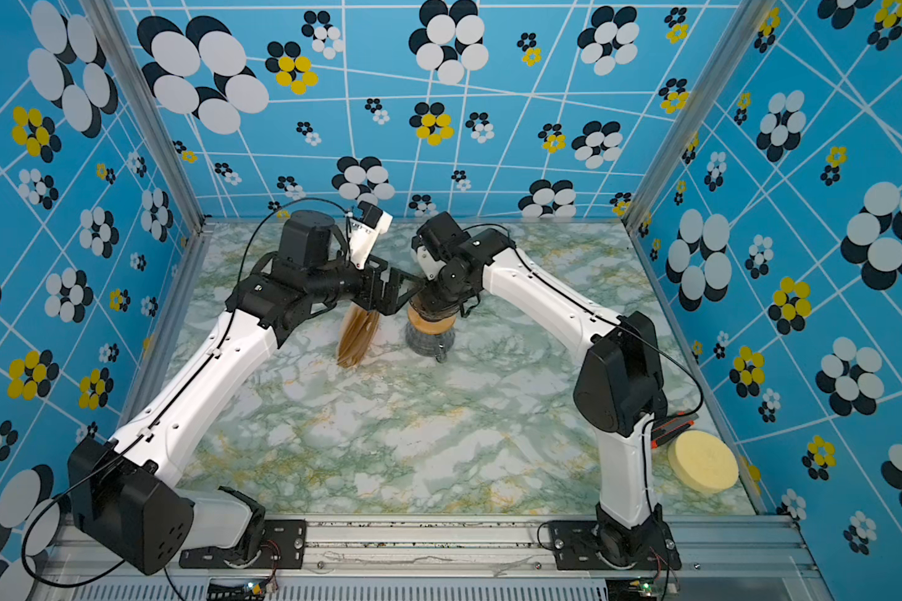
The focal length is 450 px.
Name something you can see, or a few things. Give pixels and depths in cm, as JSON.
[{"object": "clear glass carafe", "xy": [438, 345], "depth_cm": 90.1}]
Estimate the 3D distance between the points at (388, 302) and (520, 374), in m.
0.459
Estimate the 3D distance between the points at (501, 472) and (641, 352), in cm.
42.1
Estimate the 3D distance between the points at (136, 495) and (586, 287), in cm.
100.3
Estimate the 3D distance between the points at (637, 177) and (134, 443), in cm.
120.9
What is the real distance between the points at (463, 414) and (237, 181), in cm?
79.6
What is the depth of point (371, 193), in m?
1.210
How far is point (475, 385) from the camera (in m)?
0.936
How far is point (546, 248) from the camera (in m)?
1.170
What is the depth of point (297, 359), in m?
0.976
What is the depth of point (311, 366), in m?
0.968
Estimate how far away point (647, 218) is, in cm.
119.8
